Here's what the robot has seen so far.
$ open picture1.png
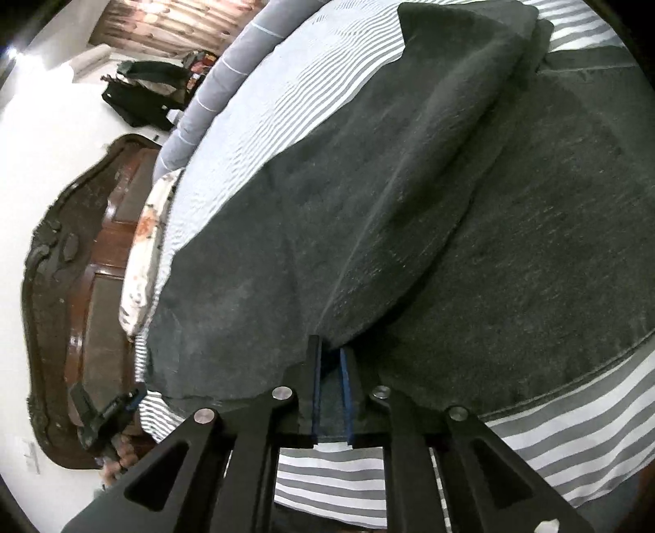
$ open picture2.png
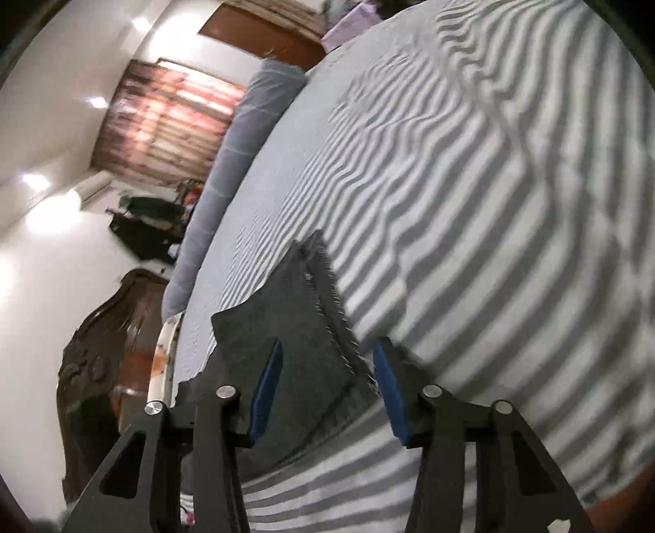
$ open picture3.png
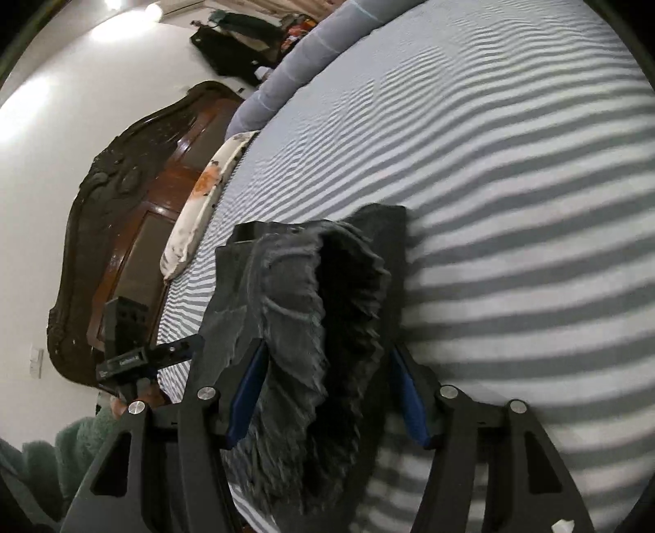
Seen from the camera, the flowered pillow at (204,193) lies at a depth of 77.5 centimetres.
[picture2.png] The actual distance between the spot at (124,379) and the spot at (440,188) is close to 180.1 centimetres.
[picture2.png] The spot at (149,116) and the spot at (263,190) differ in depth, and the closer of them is the spot at (263,190).
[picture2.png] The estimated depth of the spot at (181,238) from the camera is 234.9 centimetres.
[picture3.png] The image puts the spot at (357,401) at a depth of 10.0 centimetres.
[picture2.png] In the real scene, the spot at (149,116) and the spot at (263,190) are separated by 365.7 centimetres, point to point.
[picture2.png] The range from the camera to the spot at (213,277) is 59.6 centimetres.
